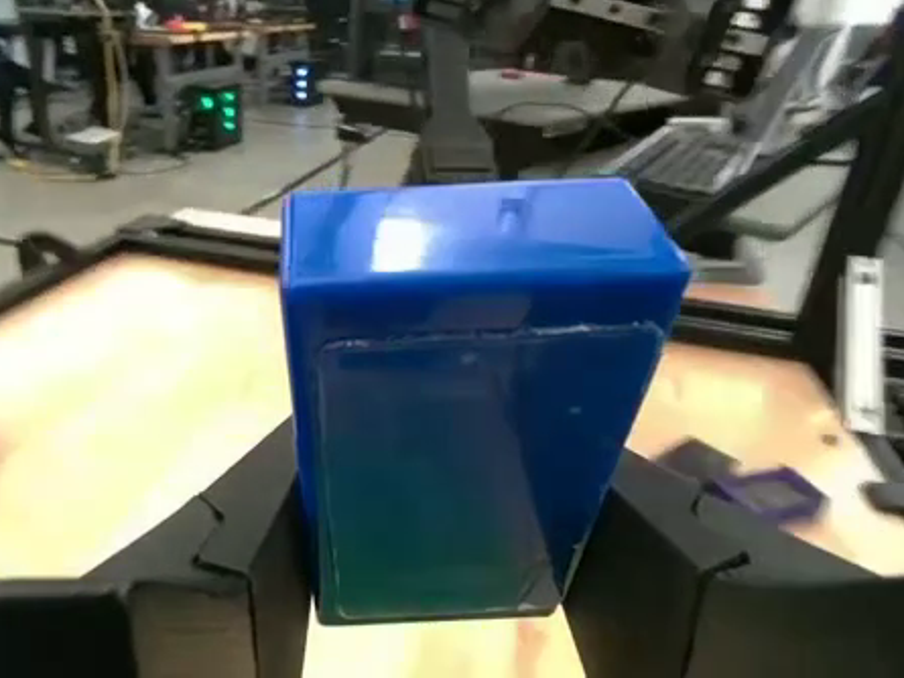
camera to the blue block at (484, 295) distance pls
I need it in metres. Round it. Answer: 0.06 m
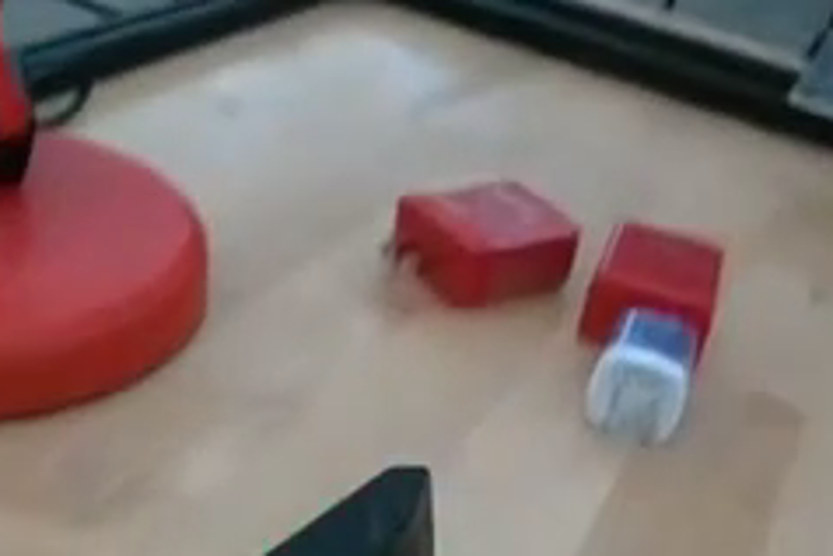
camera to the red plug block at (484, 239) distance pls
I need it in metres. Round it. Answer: 0.41 m
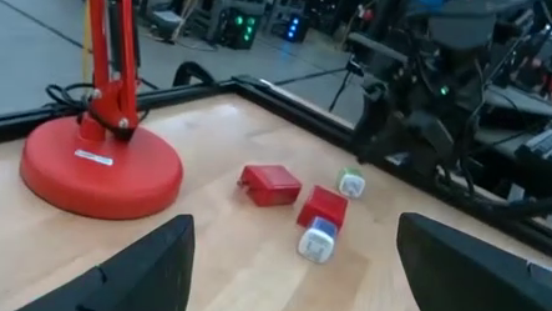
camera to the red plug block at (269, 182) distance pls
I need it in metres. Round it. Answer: 0.44 m
